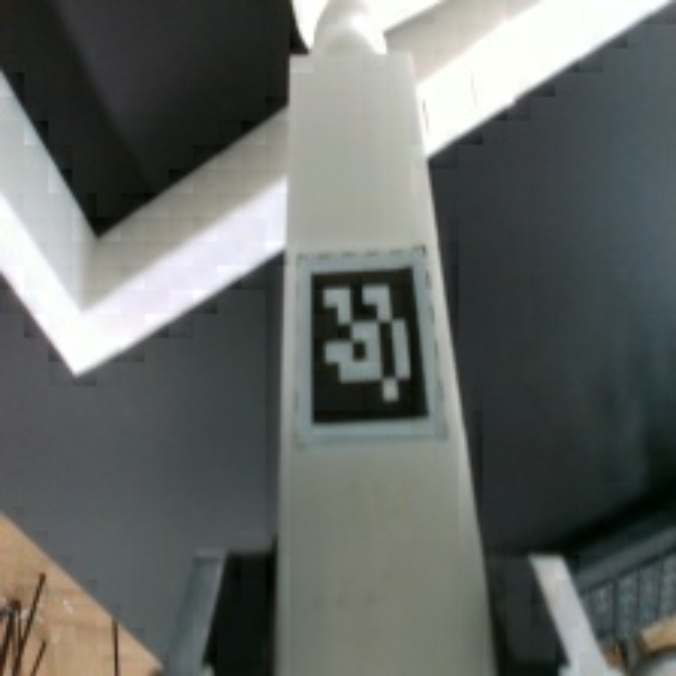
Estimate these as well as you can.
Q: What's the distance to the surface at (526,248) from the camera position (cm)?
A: 27.7 centimeters
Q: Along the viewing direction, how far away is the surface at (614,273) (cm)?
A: 29.2 centimeters
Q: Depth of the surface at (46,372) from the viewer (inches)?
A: 11.1 inches
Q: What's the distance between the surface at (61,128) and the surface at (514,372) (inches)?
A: 10.8 inches
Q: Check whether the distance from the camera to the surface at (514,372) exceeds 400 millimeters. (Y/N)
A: N
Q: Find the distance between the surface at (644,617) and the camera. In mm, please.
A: 459 millimeters
